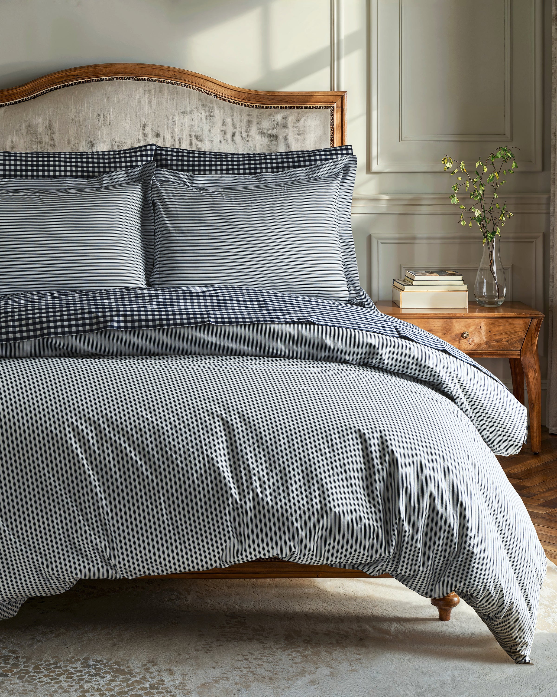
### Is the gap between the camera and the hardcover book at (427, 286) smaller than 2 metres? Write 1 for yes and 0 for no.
0

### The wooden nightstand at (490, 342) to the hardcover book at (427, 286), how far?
0.31 metres

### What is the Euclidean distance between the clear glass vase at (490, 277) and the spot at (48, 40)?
1.92 metres

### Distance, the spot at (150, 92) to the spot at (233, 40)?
0.39 metres

